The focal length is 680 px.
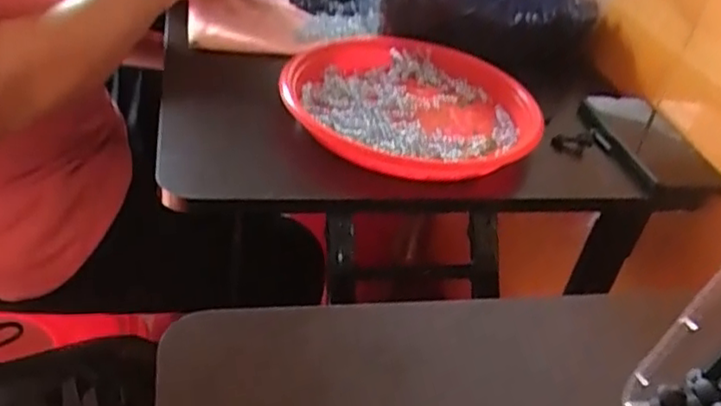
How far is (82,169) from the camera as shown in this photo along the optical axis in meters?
0.723

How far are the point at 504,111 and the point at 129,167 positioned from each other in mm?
415

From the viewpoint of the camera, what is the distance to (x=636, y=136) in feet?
2.483

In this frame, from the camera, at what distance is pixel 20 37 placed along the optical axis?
1.806 ft

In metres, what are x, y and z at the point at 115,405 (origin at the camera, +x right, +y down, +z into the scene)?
(-0.224, 0.185, 0.624)

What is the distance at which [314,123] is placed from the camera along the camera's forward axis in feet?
1.942

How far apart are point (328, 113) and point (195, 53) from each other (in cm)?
17.5

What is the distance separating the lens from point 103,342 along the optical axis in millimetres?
703

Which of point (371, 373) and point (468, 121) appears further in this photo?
point (468, 121)

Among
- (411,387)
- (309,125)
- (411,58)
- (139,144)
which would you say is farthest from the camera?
(139,144)

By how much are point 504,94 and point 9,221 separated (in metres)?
0.507

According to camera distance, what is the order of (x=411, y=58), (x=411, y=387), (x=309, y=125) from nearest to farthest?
(x=411, y=387) < (x=309, y=125) < (x=411, y=58)

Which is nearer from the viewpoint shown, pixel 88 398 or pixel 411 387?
pixel 411 387

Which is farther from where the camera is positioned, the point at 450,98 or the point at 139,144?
the point at 139,144

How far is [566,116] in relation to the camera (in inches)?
28.70

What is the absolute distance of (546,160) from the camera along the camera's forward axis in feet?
2.170

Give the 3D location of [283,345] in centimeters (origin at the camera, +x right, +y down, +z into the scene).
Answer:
(-4.6, 8.5, 40.8)

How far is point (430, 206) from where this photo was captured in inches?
22.37

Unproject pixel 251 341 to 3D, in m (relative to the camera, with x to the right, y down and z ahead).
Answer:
(-0.065, 0.082, 0.404)

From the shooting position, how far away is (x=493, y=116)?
67.2 centimetres

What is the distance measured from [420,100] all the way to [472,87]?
74mm

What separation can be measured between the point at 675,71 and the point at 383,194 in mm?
357

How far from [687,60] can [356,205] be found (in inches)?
15.45
